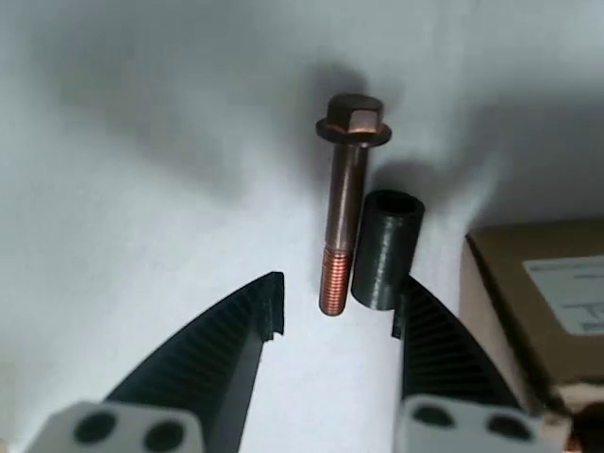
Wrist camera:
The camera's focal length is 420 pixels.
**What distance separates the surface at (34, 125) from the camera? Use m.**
It's about 0.130 m away.

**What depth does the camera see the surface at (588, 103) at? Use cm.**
I'd estimate 11.9 cm.

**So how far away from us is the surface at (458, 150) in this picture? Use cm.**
Roughly 12.7 cm.

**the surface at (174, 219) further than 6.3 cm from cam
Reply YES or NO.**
YES

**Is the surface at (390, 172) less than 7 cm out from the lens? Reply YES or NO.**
NO

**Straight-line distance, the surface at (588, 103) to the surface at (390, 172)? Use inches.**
roughly 2.2 in

